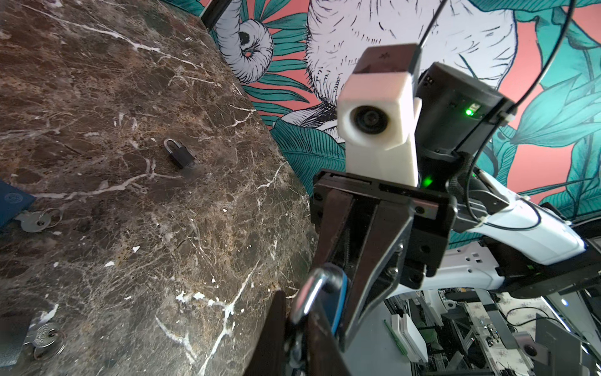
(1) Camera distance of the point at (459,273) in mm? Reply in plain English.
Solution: The point at (459,273) appears at a camera distance of 356 millimeters.
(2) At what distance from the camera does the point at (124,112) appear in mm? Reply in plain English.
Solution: The z-distance from the camera to the point at (124,112) is 320 millimeters.
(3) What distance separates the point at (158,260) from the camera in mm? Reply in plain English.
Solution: The point at (158,260) appears at a camera distance of 271 millimeters.
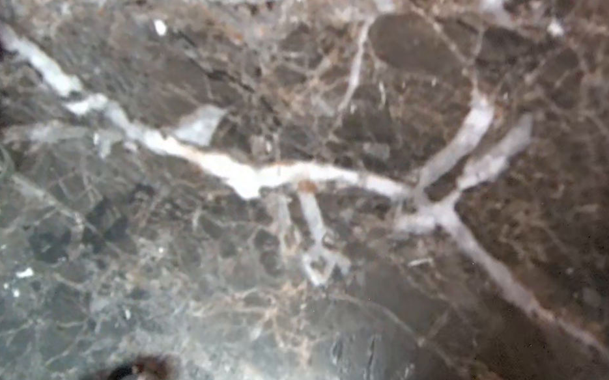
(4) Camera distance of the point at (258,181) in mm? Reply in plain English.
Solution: The point at (258,181) appears at a camera distance of 108 millimeters.
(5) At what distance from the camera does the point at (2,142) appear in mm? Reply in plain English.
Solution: The z-distance from the camera to the point at (2,142) is 136 millimeters.
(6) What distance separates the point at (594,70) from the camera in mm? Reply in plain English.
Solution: The point at (594,70) appears at a camera distance of 81 millimeters.
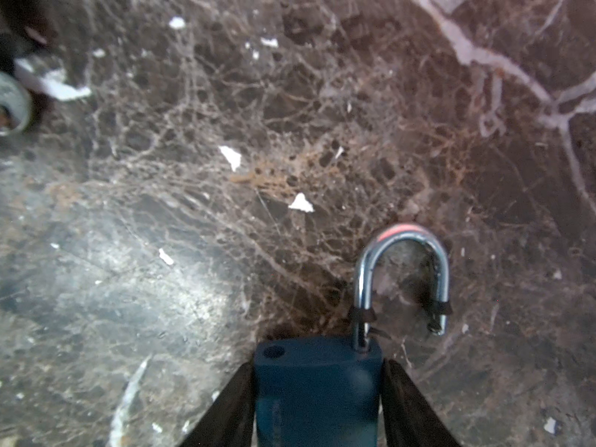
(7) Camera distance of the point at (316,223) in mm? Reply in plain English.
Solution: The point at (316,223) appears at a camera distance of 92 millimeters.
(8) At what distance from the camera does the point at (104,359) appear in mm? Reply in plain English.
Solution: The z-distance from the camera to the point at (104,359) is 95 millimeters.
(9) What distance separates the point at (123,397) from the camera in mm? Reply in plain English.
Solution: The point at (123,397) appears at a camera distance of 97 millimeters.
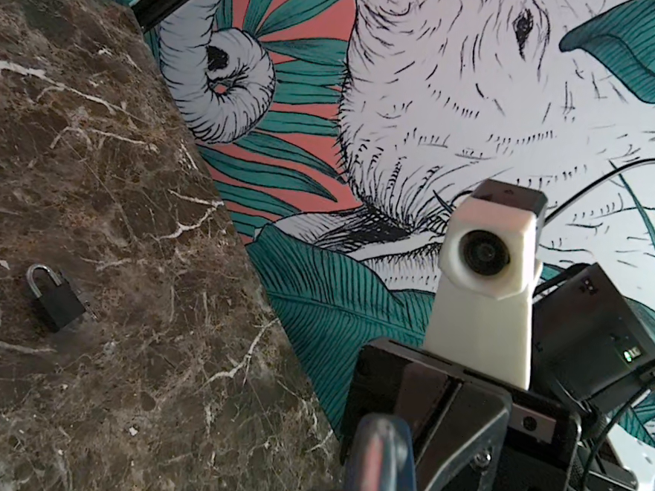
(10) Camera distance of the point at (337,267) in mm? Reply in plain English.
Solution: The point at (337,267) appears at a camera distance of 774 millimeters.
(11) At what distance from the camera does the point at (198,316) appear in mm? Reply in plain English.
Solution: The z-distance from the camera to the point at (198,316) is 570 millimeters.
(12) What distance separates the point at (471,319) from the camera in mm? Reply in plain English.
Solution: The point at (471,319) appears at a camera distance of 225 millimeters.
